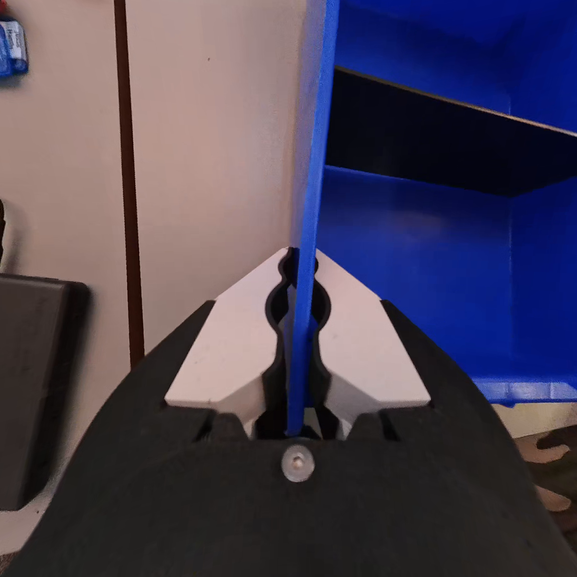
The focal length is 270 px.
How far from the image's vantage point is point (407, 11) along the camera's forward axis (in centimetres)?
19.0

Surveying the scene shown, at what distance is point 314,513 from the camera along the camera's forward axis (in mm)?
45

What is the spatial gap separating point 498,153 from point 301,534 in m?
0.204

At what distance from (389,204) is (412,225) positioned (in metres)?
0.024

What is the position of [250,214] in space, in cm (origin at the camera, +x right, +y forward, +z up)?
(-2.6, 18.9, 5.3)

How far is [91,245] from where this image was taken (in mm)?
189

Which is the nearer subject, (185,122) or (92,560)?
(92,560)

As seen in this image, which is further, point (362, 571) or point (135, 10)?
point (135, 10)

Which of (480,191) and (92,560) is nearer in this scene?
(92,560)

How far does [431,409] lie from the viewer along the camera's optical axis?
2.44 inches

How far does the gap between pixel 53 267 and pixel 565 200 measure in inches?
13.71

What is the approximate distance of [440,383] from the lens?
0.067 m

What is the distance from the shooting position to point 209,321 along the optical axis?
8.8 centimetres

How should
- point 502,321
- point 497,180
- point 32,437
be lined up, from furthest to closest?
point 502,321 → point 497,180 → point 32,437

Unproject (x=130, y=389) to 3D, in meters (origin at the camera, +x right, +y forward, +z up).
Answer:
(-0.038, 0.069, -0.024)

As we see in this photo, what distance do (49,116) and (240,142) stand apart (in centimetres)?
13.1

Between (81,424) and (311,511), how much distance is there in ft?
0.661

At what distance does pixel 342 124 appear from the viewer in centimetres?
14.0

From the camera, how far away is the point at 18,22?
18.4 centimetres

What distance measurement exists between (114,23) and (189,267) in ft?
0.629

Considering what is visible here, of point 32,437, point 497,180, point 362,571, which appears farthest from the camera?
point 497,180

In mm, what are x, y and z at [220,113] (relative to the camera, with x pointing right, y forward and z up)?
(-48, 187, 125)

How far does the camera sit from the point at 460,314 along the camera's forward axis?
201mm
